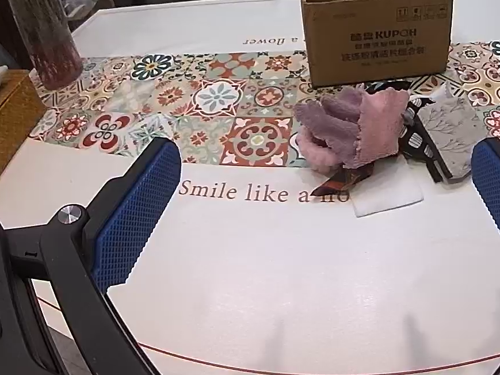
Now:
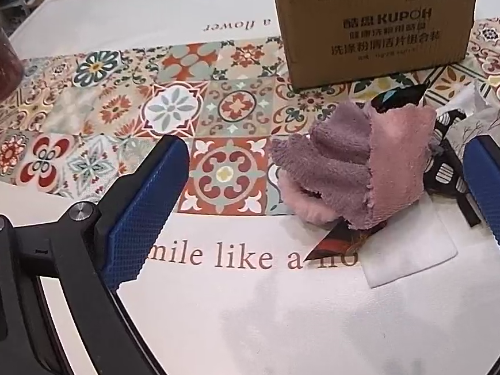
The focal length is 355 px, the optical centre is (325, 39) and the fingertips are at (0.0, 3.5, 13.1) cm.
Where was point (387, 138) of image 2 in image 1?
[373, 108]
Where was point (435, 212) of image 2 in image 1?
[410, 170]
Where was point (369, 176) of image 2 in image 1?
[359, 130]
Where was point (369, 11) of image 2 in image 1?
[369, 28]
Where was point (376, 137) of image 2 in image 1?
[365, 106]
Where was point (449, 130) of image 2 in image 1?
[420, 110]
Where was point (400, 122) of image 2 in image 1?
[383, 99]
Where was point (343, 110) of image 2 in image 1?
[345, 91]
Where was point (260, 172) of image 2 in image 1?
[283, 140]
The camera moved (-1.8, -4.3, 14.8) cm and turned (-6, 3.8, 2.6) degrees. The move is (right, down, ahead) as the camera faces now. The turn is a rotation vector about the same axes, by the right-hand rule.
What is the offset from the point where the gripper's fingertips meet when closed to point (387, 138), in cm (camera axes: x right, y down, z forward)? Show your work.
Match in image 1: (373, 108)
Lens distortion: small
Corrected for the turn = (373, 108) rotated by (6, -3.8, -2.6) degrees = (351, 68)
Disparity in y = 68 - 138 = -70 px
Pixels from centre = 68 - 39 = 29 px
Depth = (focal length * move down - pixels from centre * move ahead) / disparity = (355 * (-4.3) - 29 * 14.8) / (-70) = (-1526.5 - 429.2) / (-70) = -1955.7 / (-70) = 27.9 cm
Right of the camera: about 5.1 cm
Down from the camera: about 8.1 cm
From the fingertips = (right, down, depth) - fingertips = (5.1, 8.1, 27.9) - (0.0, 3.5, 13.1) = (5.1, 4.6, 14.8) cm
Between the fingers? no
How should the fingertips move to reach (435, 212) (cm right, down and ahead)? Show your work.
Match in image 1: (410, 170)
Lens distortion: too large to triangulate
Depth: about 28.5 cm
Right of the camera: about 10.1 cm
Down from the camera: about 15.8 cm
From the fingertips = (right, down, depth) - fingertips = (10.1, 15.8, 28.5) - (0.0, 3.5, 13.1) = (10.1, 12.3, 15.4) cm
Between the fingers? no
